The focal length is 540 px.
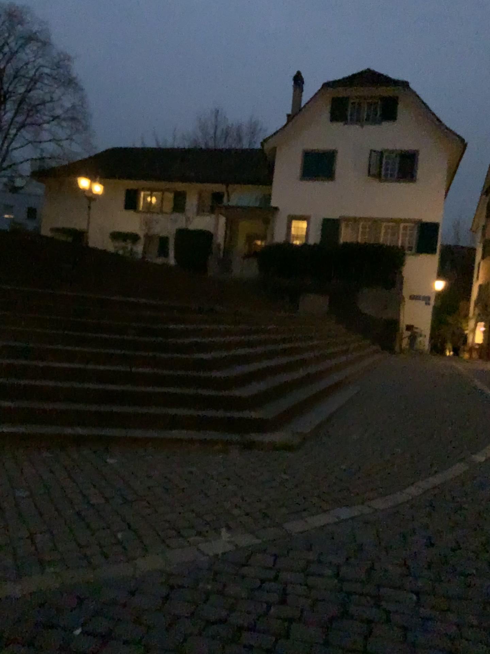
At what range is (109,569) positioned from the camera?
8.86ft

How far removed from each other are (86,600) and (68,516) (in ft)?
2.95

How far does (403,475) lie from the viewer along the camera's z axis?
461 centimetres

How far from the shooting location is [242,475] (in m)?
4.22

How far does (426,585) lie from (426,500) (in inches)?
54.8

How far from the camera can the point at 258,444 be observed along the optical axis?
4992 millimetres

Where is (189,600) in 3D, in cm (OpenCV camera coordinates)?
(-25, 128, 248)

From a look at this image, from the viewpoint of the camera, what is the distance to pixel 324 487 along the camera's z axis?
4129 millimetres

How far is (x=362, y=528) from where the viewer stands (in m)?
3.43

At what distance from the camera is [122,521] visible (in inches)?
128

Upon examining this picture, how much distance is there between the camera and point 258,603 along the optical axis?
2496mm

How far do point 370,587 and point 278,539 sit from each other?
0.65 metres

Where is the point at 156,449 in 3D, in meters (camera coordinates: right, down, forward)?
(-0.75, 1.10, 4.62)

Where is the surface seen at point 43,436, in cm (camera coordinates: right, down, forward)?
(-169, 98, 458)

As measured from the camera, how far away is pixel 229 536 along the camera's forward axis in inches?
125
